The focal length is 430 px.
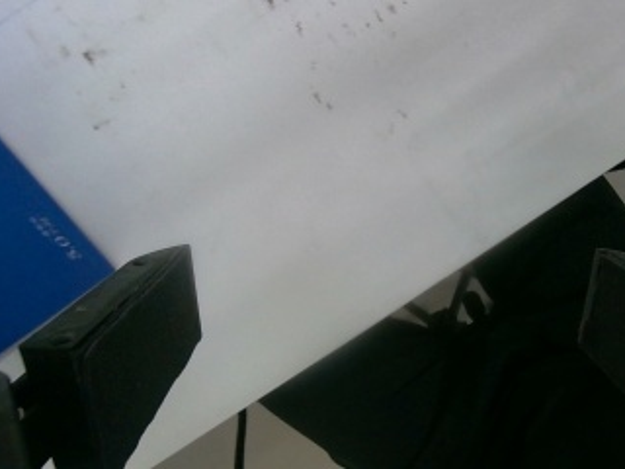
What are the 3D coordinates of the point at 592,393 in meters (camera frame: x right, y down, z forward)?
(0.263, 0.149, 0.375)

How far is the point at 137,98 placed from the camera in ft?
0.923

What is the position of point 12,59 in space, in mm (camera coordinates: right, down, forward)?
(-182, -107, 273)

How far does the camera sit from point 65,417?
63 millimetres

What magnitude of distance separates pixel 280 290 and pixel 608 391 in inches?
12.65

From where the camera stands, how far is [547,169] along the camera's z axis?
1.008 feet

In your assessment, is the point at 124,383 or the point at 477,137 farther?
the point at 477,137

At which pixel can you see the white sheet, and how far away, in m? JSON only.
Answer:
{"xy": [323, 147], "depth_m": 0.295}

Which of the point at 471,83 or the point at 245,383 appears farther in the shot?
the point at 245,383

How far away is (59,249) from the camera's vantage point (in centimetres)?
26.0

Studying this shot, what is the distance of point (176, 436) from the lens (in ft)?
1.093

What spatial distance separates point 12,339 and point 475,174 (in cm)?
30.3

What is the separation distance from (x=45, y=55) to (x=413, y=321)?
16.02 inches

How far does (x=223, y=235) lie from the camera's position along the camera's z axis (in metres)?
0.303

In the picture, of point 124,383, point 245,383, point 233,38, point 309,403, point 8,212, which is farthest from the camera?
point 309,403

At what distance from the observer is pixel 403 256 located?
1.031 ft

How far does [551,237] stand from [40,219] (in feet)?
1.502

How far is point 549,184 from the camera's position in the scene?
31.0cm
